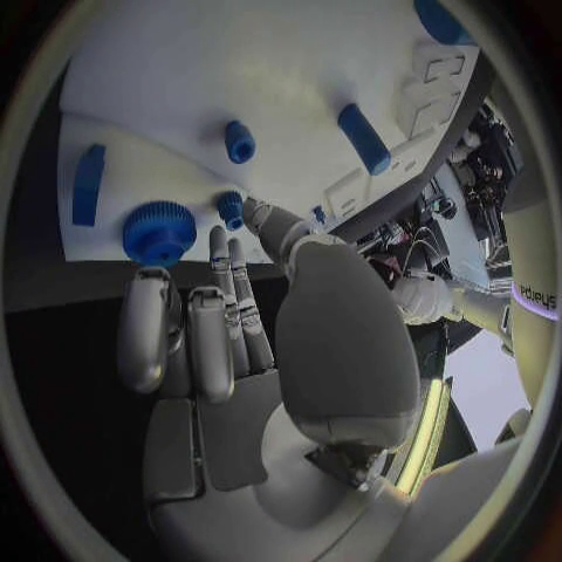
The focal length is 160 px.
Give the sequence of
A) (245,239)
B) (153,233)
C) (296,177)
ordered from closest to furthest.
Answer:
(153,233), (296,177), (245,239)

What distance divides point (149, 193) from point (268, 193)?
9.5 cm

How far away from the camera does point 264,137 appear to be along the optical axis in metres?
0.076

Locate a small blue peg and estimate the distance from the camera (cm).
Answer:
(230,210), 11.2 cm

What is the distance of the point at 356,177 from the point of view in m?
0.158

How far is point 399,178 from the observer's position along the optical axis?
206 millimetres

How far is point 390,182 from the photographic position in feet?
0.675

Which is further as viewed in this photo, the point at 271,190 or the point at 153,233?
the point at 271,190

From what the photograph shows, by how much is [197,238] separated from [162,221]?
0.195 feet

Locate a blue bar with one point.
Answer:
(88,183)

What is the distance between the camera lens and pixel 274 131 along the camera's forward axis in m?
0.075

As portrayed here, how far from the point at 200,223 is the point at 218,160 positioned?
2.71 inches

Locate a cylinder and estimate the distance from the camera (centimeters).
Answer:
(363, 139), 6.9 centimeters

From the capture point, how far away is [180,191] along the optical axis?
9.0 centimetres

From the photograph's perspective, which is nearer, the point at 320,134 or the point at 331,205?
the point at 320,134

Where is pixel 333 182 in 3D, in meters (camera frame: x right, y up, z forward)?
(0.065, 0.090, 0.161)

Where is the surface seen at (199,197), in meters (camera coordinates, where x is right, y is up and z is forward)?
(-0.057, 0.050, 0.104)

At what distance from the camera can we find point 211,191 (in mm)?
105

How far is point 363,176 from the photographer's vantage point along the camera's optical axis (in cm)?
16.1

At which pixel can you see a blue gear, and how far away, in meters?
[158, 230], 0.093 meters

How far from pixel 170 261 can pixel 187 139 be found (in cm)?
9.0
